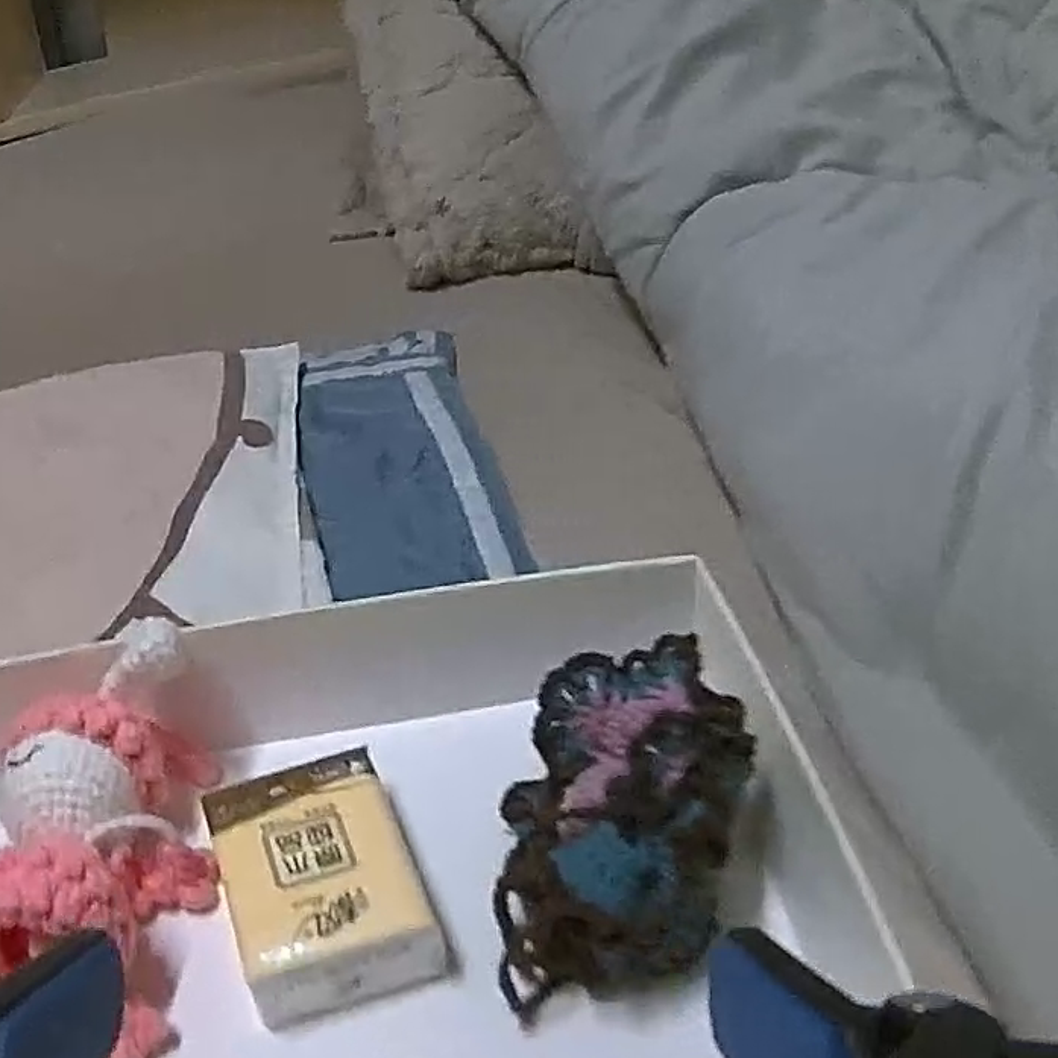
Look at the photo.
teleop here, will the gold packet fit between the pads at 13 centimetres open? Reply YES or NO. YES.
How far off is the pillow from whoever took this picture, in cm? About 66.5 centimetres.
Length of the straight line joining the pink crochet doll at pixel [85, 780] and the pillow at pixel [465, 157], in cm? About 51.1 centimetres.
